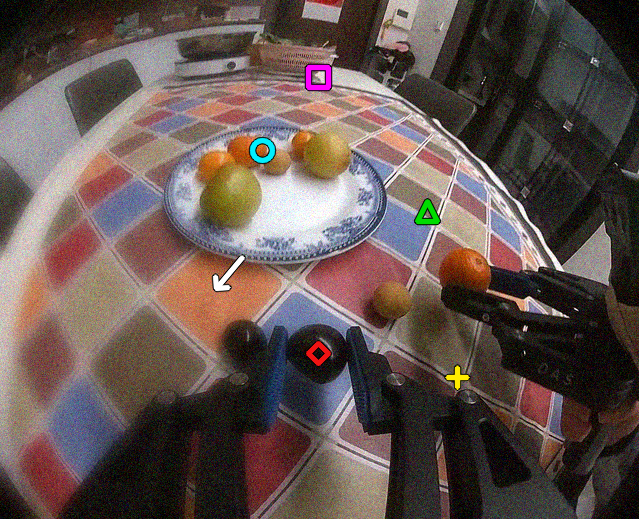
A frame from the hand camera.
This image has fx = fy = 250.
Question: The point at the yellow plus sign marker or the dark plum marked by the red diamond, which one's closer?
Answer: Closer: the dark plum marked by the red diamond

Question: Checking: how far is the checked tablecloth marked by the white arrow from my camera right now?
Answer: 15.8 cm.

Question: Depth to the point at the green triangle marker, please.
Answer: Close to 25.4 cm.

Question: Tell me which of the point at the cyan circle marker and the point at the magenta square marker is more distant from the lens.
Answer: The point at the magenta square marker is the more distant one.

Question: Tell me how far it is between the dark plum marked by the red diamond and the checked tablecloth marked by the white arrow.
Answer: Around 9.0 cm.

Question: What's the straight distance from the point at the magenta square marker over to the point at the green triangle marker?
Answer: About 66.5 cm.

